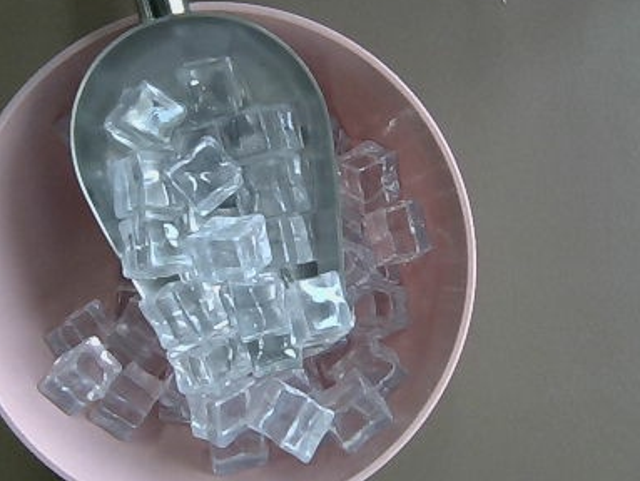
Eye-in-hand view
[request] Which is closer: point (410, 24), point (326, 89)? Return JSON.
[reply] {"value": "point (326, 89)"}
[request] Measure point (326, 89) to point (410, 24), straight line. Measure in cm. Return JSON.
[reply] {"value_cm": 9.3}
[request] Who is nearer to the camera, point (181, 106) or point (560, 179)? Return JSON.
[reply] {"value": "point (181, 106)"}
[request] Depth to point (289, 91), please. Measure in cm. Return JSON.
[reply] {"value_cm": 29.6}
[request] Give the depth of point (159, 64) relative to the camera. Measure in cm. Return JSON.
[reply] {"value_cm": 29.4}
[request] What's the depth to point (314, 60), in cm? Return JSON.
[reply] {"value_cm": 31.3}
